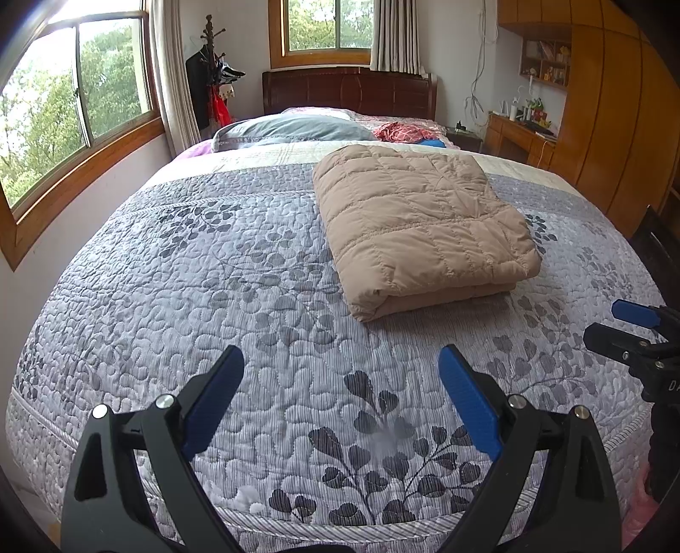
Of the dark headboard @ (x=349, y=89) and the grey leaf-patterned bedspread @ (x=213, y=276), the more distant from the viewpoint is the dark headboard.
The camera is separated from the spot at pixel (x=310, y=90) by 84 in.
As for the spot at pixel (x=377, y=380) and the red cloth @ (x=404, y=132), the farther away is the red cloth @ (x=404, y=132).
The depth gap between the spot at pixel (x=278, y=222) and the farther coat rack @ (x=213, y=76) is 42 in.
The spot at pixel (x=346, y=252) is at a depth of 11 in.
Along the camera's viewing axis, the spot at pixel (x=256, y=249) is 14 in out.
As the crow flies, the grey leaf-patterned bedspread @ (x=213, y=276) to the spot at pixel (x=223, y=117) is 85 in.
